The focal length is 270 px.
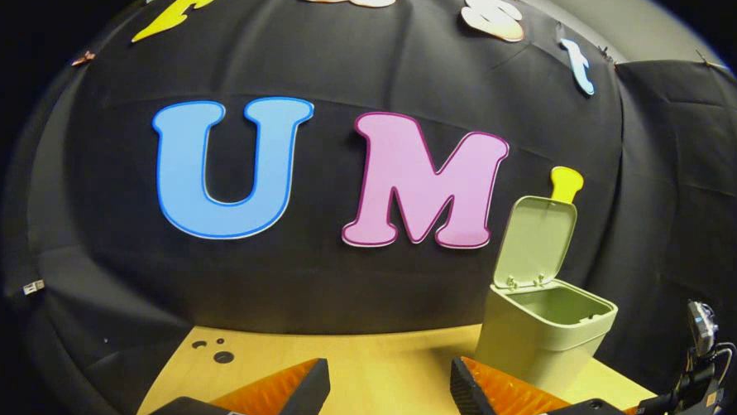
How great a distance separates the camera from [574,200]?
637 millimetres

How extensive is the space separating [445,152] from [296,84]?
14.01 inches

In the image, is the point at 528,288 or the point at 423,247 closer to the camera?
the point at 528,288

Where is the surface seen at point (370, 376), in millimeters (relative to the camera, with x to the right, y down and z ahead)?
(-1, 410, 463)

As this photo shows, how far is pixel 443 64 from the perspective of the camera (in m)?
0.516

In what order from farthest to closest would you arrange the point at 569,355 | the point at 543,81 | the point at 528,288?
the point at 543,81 → the point at 528,288 → the point at 569,355

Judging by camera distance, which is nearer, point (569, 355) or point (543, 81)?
point (569, 355)

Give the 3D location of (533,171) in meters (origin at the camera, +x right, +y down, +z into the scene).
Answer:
(0.427, -0.124, 0.593)

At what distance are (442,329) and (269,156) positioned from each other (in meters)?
0.669

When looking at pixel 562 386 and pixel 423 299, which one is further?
pixel 423 299

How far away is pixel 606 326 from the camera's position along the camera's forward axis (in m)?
0.248

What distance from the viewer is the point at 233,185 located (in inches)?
19.20

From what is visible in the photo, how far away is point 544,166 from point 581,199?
218 mm

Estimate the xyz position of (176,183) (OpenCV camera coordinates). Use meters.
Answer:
(-0.403, -0.074, 0.450)

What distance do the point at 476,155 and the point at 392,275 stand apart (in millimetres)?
369

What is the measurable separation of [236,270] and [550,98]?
0.959m

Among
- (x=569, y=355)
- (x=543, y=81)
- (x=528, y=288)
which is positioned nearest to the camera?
(x=569, y=355)

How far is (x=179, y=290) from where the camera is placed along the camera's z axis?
51.1 cm

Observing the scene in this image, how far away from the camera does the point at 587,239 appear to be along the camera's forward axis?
684 millimetres

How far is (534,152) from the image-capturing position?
0.585 m

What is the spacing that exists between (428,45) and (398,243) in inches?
21.06

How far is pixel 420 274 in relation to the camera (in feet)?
1.954

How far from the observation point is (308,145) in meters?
0.508
